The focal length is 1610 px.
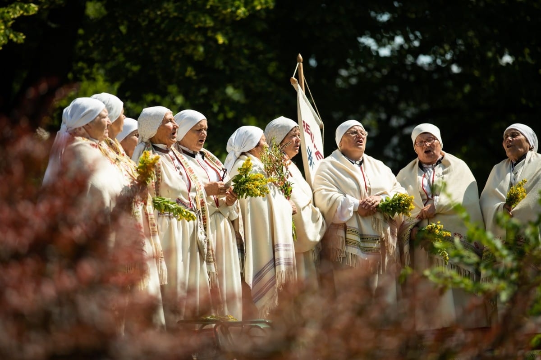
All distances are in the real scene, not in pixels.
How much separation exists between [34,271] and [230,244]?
911 cm

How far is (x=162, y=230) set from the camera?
522 inches

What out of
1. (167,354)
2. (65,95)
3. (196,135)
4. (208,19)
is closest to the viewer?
(167,354)

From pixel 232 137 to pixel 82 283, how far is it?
1043cm

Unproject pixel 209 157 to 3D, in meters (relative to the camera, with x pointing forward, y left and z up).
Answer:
(15.12, 0.57, 0.21)

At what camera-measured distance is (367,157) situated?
17.0 metres

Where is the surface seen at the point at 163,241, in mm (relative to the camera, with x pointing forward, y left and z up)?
(13227, 874, -506)

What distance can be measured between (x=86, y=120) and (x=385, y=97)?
22.0 meters

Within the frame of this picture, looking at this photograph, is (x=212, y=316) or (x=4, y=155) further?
(x=212, y=316)

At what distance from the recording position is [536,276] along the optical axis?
707cm

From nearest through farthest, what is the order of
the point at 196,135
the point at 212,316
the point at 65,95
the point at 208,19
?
the point at 65,95 < the point at 212,316 < the point at 196,135 < the point at 208,19

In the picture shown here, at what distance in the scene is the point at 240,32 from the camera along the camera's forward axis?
26.8 meters

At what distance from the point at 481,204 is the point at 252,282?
2.92 metres

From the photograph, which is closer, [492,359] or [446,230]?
[492,359]

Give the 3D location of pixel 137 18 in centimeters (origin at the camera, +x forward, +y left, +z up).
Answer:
(2659, 219, 266)

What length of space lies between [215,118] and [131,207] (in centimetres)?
1743

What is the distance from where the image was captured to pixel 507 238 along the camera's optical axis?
25.9ft

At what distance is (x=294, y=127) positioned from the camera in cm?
1647

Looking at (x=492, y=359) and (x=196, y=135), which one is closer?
(x=492, y=359)

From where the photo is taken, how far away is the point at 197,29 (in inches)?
1026

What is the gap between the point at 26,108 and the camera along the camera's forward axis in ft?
19.9

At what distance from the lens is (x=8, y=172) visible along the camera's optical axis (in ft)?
19.3

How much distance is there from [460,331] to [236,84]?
2117 cm
